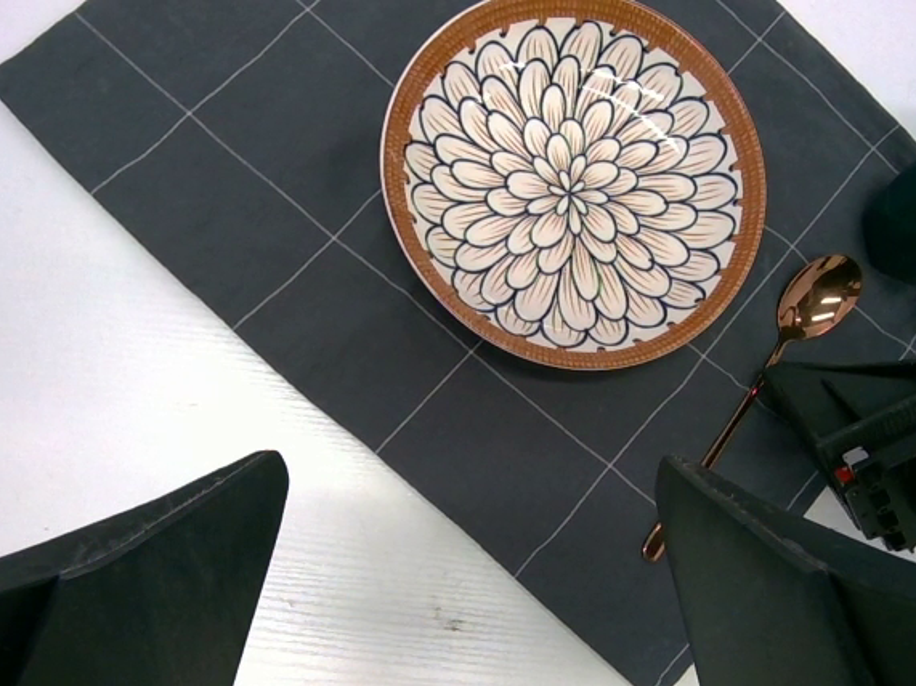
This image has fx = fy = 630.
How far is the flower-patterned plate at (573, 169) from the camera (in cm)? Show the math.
Physical span ≈ 20.3 cm
Opposite edges: (384, 184), (764, 184)
Span in the image = 764 - 384 = 380 px
Distance from the camera = focal length × physical span / span in the image = 630 × 20.3 / 380 = 33.7 cm
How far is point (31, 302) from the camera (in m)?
0.310
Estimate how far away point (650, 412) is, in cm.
34.9
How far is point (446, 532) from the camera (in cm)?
33.1
